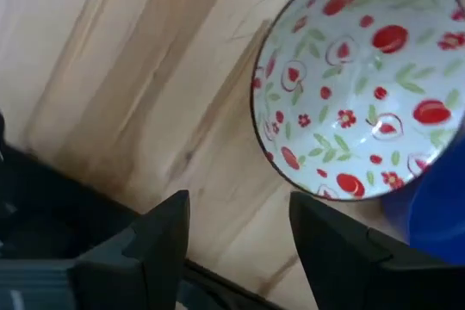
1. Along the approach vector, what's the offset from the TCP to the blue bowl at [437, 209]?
roughly 97 millimeters
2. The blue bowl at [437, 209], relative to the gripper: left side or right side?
right
